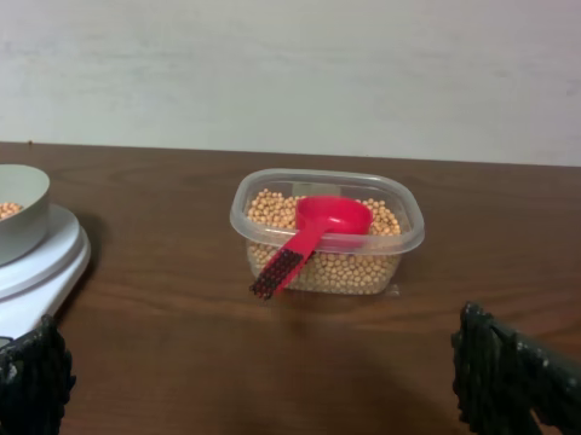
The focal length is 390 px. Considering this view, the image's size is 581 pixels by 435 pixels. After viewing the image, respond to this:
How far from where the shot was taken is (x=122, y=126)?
0.592 metres

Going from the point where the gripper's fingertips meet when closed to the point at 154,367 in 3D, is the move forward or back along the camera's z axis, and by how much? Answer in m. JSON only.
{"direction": "forward", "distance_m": 0.180}

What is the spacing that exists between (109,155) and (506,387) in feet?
2.005

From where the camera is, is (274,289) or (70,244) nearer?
(274,289)

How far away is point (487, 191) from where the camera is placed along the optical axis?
545mm

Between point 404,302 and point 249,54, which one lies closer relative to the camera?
point 404,302

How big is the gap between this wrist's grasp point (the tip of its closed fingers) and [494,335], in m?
0.053

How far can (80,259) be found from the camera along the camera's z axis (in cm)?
33.4

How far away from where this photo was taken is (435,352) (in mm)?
305

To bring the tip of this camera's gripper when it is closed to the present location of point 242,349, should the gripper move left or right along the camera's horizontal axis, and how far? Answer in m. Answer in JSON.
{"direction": "left", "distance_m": 0.027}

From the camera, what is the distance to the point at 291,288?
35.0 cm

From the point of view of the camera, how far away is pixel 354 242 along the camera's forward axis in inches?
11.82

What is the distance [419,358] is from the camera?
30.0 centimetres

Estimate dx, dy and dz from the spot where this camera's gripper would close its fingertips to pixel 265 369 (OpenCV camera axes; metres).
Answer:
(-0.009, 0.075, 0.188)

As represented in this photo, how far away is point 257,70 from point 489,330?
53.1 centimetres

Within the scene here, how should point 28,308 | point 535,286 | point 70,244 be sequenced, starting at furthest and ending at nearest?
point 535,286, point 70,244, point 28,308

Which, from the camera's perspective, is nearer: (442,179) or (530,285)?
(530,285)

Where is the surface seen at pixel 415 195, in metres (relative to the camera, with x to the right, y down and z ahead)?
(0.160, -0.029, 0.524)

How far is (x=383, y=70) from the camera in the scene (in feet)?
1.832

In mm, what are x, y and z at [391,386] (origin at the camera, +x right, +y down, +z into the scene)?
(69, 116, 278)

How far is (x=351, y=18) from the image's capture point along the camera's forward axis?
1.719 feet

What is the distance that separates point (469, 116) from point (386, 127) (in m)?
0.116

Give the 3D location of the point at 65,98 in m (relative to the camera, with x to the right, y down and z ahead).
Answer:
(-0.344, -0.183, 0.568)

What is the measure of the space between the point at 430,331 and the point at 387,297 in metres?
0.045

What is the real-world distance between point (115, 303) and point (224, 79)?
0.365 m

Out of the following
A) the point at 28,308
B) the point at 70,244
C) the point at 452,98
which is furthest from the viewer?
the point at 452,98

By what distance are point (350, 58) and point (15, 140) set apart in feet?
1.789
